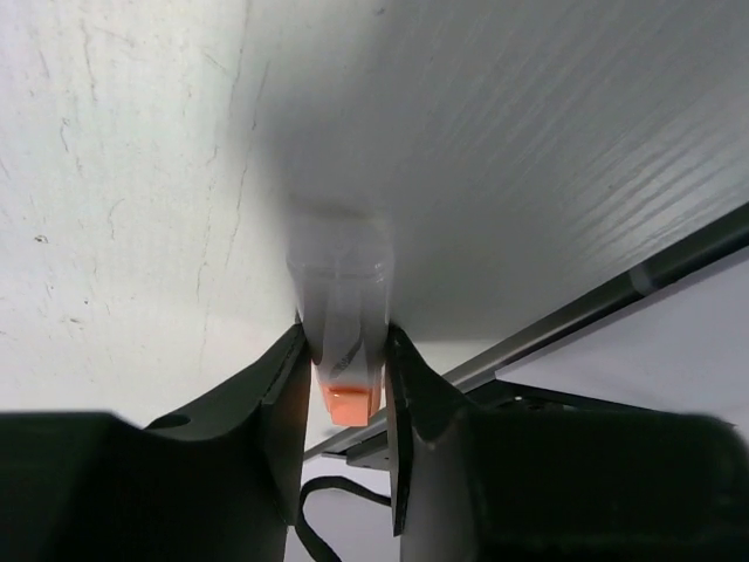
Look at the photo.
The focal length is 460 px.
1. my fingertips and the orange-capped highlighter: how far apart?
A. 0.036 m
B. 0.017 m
B
